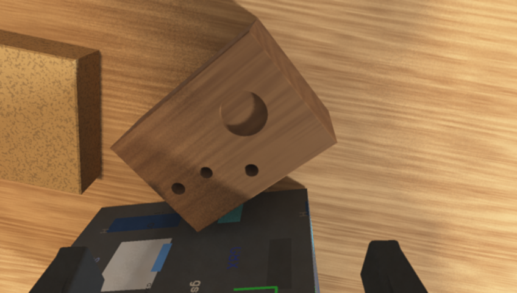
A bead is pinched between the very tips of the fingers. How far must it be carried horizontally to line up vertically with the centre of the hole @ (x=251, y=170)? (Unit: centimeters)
0.8 cm
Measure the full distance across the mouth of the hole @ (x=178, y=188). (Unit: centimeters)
0.7 cm
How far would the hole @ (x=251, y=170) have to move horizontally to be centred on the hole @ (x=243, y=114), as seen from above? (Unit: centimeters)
2.7 cm
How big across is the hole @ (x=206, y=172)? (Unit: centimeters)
0.6 cm
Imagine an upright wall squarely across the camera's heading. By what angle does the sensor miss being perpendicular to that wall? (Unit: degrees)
26 deg
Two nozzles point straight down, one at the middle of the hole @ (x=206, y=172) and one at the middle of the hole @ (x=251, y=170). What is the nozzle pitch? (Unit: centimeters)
2.1 cm
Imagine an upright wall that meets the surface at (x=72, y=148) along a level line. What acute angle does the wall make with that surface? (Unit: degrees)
90 deg
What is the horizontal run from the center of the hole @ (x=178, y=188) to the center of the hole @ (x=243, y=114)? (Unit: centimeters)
4.9 cm
